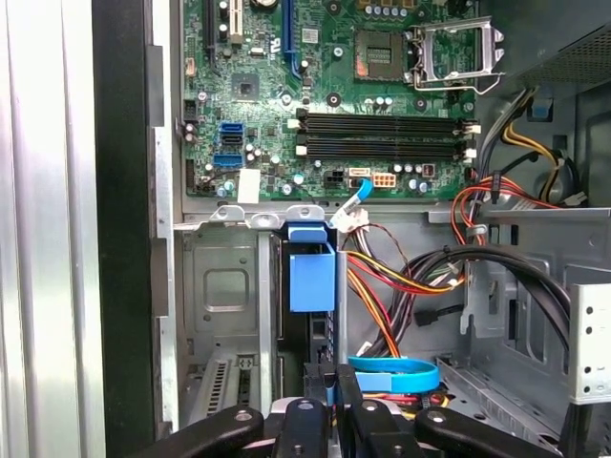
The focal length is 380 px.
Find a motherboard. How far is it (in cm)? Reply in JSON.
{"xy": [300, 95], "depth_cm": 30.3}
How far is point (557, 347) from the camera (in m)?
0.235
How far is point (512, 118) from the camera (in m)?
0.310
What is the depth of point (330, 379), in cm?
15.5
